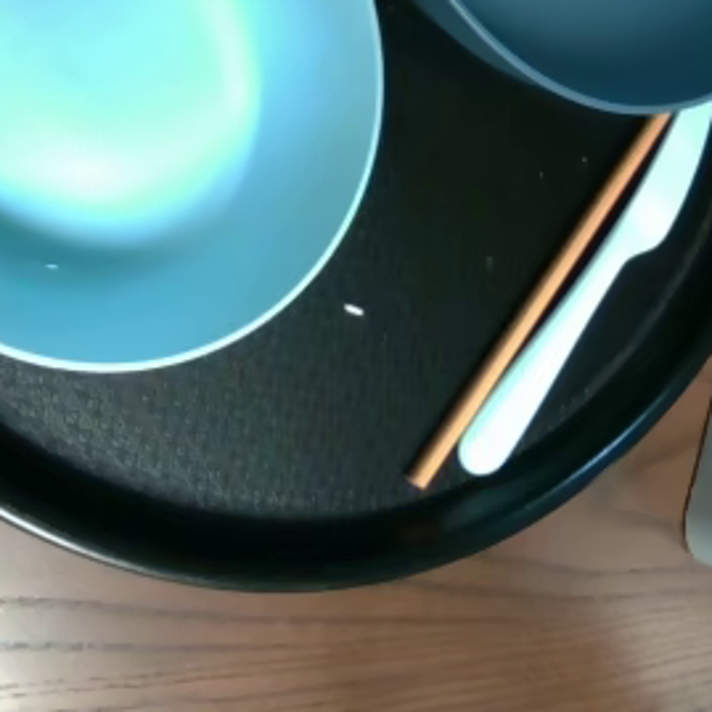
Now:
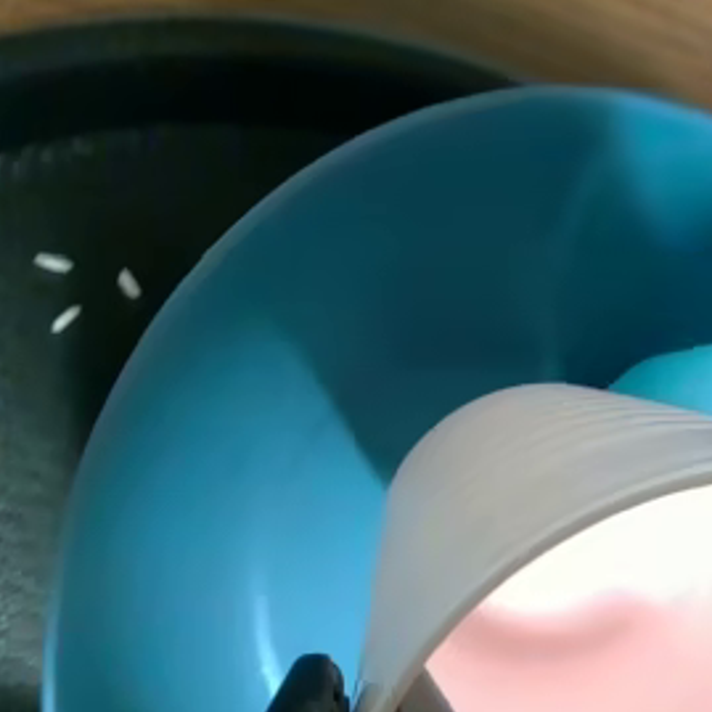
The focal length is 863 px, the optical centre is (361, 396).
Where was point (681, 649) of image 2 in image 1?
out of view
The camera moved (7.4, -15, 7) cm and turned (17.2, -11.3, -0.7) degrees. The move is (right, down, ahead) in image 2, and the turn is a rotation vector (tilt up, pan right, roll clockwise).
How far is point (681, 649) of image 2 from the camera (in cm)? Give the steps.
Same point in image 1: out of view, so can't triangulate
Depth: about 14.0 cm
